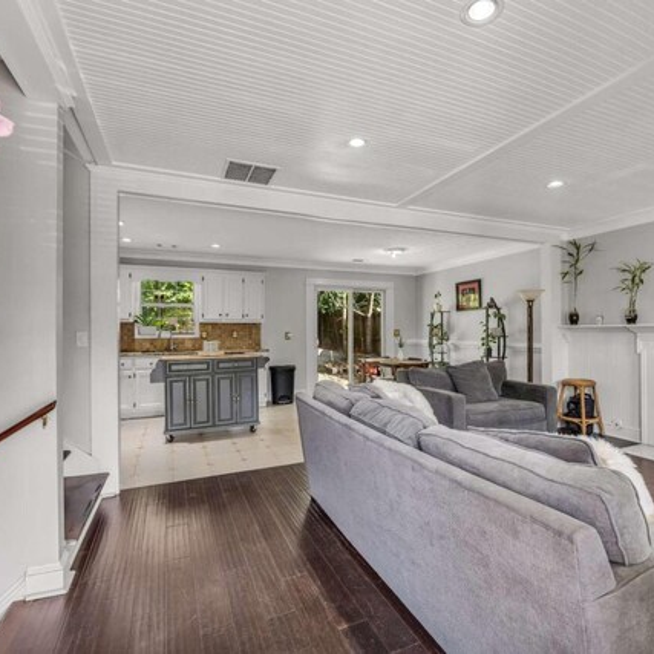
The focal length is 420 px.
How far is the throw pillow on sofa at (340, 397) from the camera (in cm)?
275.0
